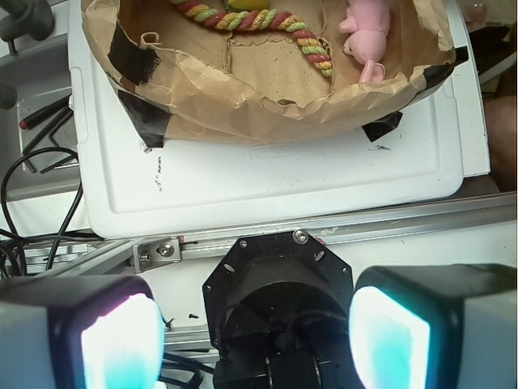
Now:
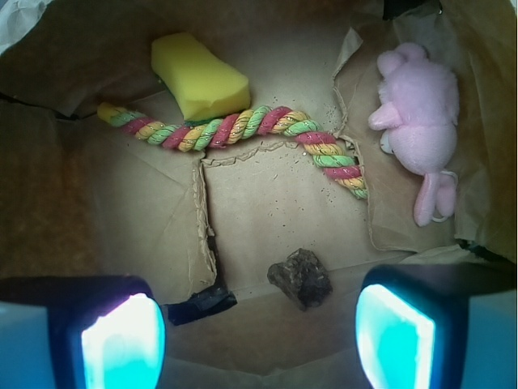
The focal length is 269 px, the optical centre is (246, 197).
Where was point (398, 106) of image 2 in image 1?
[356, 18]
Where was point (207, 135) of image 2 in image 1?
[239, 19]
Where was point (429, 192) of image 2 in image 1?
[367, 70]
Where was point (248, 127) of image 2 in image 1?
[265, 19]
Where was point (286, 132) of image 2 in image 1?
[288, 28]
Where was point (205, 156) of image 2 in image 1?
[232, 37]
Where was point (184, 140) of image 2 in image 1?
[222, 19]
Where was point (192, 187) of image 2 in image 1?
[221, 53]
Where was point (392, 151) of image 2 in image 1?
[349, 49]
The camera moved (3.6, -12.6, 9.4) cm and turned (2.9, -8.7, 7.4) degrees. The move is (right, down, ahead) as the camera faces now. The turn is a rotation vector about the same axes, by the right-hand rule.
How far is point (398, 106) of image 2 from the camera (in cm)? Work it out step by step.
Same point in image 1: (356, 18)
Lens distortion: too large to triangulate
Depth ≈ 14.6 cm
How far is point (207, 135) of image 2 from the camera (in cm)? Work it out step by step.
Same point in image 1: (239, 19)
Lens distortion: too large to triangulate
Depth ≈ 17.7 cm
